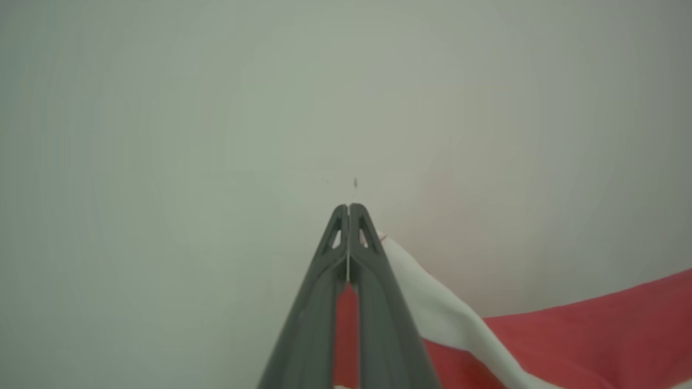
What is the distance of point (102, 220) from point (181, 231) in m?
0.07

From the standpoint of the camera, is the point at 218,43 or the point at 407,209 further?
the point at 407,209

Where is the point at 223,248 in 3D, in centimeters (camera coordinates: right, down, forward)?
(-11.9, 5.3, 26.1)

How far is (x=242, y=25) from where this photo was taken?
22.2cm

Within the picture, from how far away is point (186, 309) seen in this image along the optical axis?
0.879 feet

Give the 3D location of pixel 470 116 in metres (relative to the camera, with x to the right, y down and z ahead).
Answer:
(0.148, -0.092, 0.320)

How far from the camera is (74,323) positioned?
0.807ft

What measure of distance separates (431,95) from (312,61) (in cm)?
13.1

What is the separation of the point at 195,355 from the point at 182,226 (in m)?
0.15

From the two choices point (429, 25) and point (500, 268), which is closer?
point (429, 25)

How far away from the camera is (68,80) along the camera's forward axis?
203mm

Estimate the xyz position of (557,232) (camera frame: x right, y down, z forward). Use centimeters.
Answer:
(31.6, 5.7, 39.5)

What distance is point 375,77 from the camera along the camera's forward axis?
0.855ft

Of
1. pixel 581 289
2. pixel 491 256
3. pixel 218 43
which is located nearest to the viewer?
pixel 218 43

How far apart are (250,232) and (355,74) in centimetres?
17.9

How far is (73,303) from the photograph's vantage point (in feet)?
0.79

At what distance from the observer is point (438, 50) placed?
0.989ft

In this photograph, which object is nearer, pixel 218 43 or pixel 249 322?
pixel 218 43

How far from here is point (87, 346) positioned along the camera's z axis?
10.01 inches

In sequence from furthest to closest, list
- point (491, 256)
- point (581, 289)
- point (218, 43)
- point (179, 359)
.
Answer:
1. point (581, 289)
2. point (491, 256)
3. point (179, 359)
4. point (218, 43)

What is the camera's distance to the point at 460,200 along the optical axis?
12.38 inches

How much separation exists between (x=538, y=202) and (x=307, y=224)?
326 mm
